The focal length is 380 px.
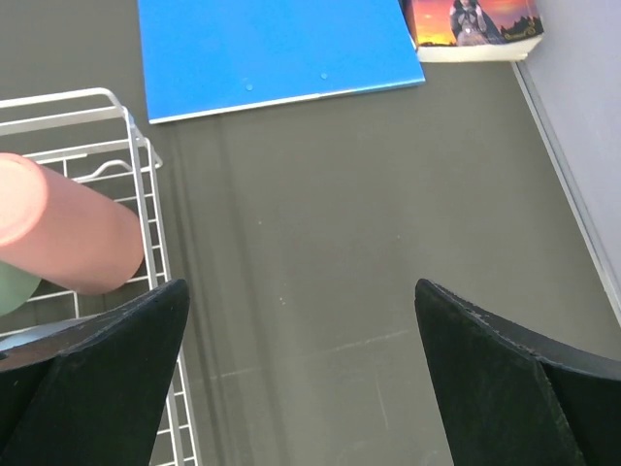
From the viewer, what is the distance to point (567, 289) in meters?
0.405

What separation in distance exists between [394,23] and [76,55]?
1.250 ft

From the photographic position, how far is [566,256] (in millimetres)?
414

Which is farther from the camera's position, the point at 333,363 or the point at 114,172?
the point at 114,172

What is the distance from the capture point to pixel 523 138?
0.447 metres

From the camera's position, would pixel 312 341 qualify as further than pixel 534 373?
Yes

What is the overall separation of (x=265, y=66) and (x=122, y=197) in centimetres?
21.7

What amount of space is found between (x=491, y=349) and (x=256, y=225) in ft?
1.091

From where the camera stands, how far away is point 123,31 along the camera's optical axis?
45.4 cm

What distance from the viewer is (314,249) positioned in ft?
1.317

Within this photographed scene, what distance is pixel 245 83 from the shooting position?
43.0 cm

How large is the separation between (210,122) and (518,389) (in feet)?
1.371

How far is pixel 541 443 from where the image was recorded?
0.071 m

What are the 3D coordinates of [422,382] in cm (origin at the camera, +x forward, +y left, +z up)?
(37.4, -11.1, -14.5)

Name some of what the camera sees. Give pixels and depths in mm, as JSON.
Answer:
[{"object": "pink cup", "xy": [68, 238], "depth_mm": 251}]

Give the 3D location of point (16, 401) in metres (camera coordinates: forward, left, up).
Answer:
(0.061, 0.047, -0.027)

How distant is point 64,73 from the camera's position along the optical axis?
0.436 metres

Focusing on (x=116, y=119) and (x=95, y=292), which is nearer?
(x=95, y=292)
